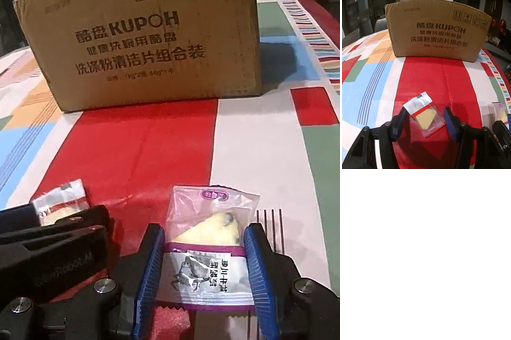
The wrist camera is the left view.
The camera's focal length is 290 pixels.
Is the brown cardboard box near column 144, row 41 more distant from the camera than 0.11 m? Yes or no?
yes

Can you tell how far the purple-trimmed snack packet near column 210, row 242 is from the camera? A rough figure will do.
about 12 cm

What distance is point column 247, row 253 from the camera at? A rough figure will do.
about 11 cm

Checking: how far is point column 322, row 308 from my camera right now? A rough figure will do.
about 6 cm

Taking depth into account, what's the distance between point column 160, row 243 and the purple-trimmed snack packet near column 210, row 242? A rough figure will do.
about 2 cm

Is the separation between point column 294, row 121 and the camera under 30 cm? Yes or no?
yes

